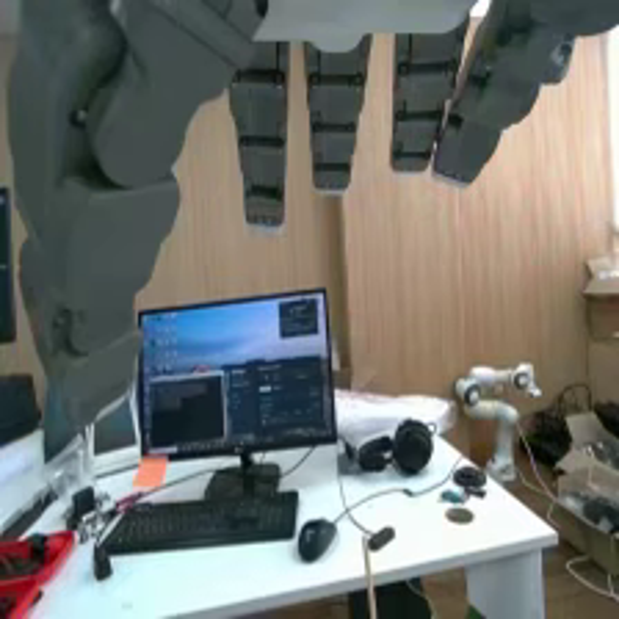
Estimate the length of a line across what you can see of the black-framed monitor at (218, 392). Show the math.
Physical size ≈ 53.9 cm
Edges: (140, 397), (330, 385)
Apparent size = √((330 − 140)² + (397 − 385)²) = 190 px
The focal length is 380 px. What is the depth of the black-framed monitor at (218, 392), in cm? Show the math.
Depth = focal length × physical size / apparent size = 380 × 53.9 / 190 = 107.8 cm
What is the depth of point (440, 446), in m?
1.173
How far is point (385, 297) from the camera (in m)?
2.677
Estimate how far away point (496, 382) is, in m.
2.630
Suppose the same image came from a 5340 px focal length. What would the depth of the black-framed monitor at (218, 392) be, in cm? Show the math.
Depth = focal length × physical size / apparent size = 5340 × 53.9 / 190 = 1514.9 cm
